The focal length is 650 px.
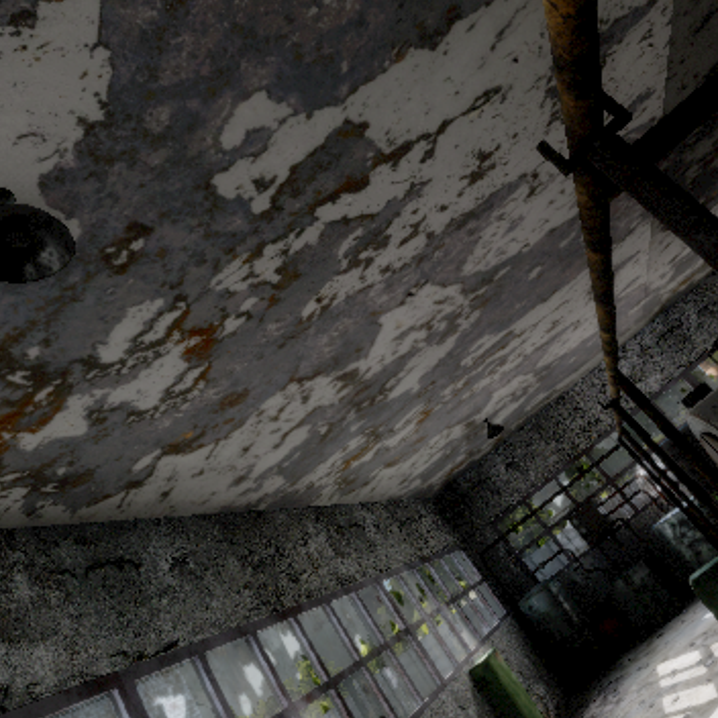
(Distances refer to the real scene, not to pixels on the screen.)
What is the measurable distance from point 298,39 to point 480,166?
3268 mm

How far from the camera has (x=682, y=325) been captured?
70.1 ft

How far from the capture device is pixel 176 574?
9023mm

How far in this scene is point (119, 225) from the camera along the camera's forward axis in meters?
4.64

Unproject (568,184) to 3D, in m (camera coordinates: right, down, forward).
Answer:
(2.86, -2.41, 8.81)

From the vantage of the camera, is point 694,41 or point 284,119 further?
point 694,41

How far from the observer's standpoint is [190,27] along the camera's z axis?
372cm

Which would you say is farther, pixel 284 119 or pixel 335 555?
pixel 335 555

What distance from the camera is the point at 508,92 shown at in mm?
6219

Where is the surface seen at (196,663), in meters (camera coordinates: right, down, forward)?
(-2.01, 3.73, 8.34)

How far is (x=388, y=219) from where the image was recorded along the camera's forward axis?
22.2 ft

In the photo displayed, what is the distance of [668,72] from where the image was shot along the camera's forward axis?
791 centimetres

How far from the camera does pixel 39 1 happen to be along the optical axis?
3.13 m

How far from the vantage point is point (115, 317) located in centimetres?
543

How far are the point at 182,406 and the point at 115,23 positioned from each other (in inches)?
182

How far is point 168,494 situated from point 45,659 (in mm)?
2800

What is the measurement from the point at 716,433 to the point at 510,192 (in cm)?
356

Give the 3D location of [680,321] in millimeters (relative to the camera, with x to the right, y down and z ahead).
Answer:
(10483, -1307, 21410)

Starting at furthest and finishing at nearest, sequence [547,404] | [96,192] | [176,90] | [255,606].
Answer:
[547,404] → [255,606] → [96,192] → [176,90]

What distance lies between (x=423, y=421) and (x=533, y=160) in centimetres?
754

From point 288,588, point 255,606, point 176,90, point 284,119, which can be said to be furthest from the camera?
point 288,588

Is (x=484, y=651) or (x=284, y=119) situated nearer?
(x=284, y=119)

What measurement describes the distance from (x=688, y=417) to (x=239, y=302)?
17.9ft
